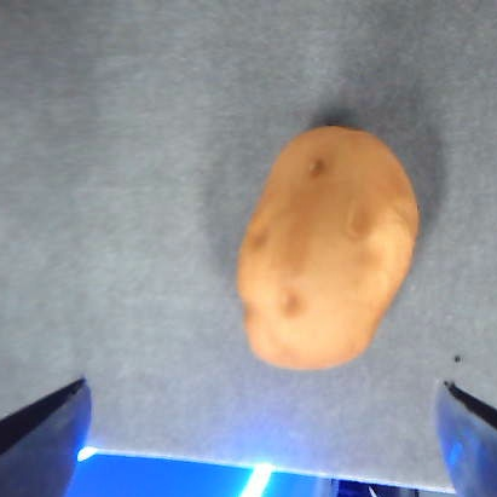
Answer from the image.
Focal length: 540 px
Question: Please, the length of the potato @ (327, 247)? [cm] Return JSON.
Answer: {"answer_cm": 9.2}

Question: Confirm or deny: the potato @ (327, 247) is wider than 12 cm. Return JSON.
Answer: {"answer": false}

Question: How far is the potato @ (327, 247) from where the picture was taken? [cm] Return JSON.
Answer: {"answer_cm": 18.5}

